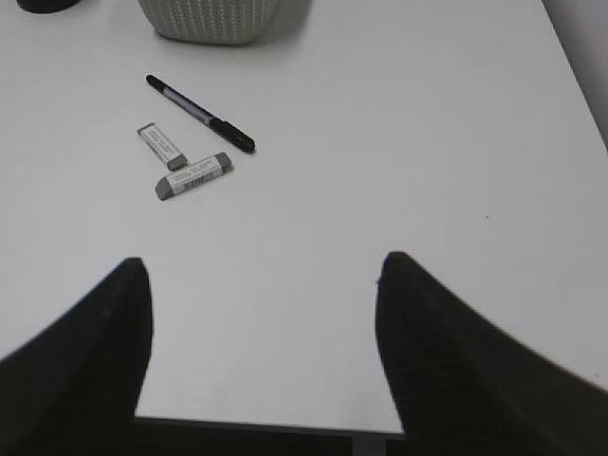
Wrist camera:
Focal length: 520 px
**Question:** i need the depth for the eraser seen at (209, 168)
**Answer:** The depth is 16.7 inches.

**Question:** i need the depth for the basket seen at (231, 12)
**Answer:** The depth is 19.3 inches.

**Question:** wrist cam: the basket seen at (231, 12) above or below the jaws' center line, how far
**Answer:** About 0.8 inches up.

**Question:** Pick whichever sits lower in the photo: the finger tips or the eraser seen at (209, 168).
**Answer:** The finger tips are lower in the photo.

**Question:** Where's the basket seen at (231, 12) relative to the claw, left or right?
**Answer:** Confirmed: left.

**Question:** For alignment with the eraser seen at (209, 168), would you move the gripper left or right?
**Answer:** I'm going with left.

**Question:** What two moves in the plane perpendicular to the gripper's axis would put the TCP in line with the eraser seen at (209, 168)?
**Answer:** You'd move 1.6 inches left and 3.5 inches down.

